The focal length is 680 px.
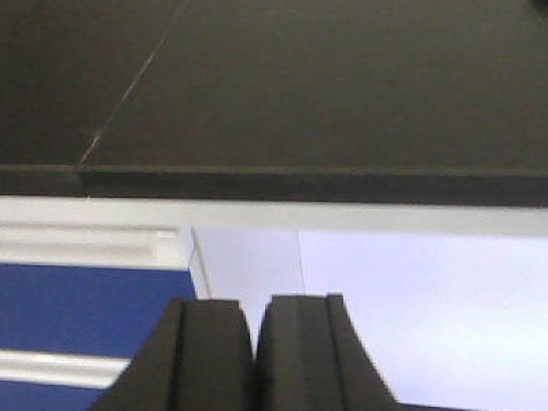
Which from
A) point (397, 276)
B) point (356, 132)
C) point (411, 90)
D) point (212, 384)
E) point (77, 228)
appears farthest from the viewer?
point (397, 276)

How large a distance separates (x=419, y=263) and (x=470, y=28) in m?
0.490

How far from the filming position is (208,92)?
1.489 feet

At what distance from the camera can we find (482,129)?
1.261 feet

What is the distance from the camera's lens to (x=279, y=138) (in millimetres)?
403

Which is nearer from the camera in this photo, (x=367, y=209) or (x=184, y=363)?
(x=184, y=363)

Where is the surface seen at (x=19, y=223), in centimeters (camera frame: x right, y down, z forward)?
(-17.8, 1.3, 47.3)

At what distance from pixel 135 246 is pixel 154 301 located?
2.25 inches

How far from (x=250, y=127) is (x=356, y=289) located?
59.8cm

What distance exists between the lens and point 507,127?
0.383 metres

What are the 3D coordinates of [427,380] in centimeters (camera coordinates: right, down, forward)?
(23.6, 26.8, 107.2)

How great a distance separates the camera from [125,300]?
0.513 m

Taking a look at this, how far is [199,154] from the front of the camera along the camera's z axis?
0.401 metres

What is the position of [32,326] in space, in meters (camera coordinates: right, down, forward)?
(-0.197, 0.099, 0.557)

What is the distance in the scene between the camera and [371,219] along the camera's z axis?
0.390 metres

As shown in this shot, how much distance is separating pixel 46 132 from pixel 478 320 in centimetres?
71.4

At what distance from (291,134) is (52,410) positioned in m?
0.388

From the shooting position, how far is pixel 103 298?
51.7 cm

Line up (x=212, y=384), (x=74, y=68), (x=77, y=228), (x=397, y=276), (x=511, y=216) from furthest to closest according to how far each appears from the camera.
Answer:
(x=397, y=276) > (x=74, y=68) > (x=77, y=228) > (x=511, y=216) > (x=212, y=384)

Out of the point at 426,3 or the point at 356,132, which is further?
the point at 426,3

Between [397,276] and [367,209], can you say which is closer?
[367,209]

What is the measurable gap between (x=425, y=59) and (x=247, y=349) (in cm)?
38.0

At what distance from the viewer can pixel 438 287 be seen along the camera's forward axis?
0.942 meters
